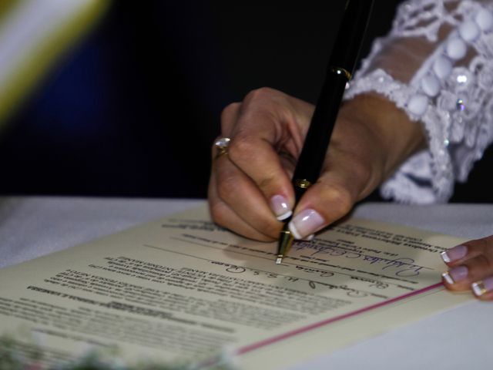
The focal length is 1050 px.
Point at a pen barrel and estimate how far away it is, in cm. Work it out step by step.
Pixel: (319, 132)
Endpoints: (297, 200), (339, 75)
Size in the image = sqrt((339 - 297)**2 + (200 - 75)**2) = 132 px
Physical size ~ 5.4 cm
Distance = focal length * physical size / size in the image = 1050 * 5.4 / 132 = 43.0 cm
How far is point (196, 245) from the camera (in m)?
0.439
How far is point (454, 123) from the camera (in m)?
0.532
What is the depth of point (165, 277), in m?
0.399
